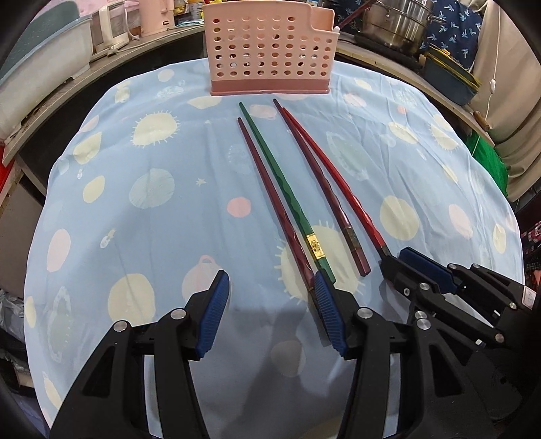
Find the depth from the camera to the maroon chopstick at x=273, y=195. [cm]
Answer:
17.0 cm.
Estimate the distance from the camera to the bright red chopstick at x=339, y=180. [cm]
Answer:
18.2 cm.
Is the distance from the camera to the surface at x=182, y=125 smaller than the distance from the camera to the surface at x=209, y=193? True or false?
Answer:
False.
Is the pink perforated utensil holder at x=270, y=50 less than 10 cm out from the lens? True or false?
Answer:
False.
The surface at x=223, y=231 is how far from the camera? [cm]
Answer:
15.2 cm.
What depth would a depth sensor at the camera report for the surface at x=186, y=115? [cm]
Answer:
22.6 cm.
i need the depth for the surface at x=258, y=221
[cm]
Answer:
15.8 cm.
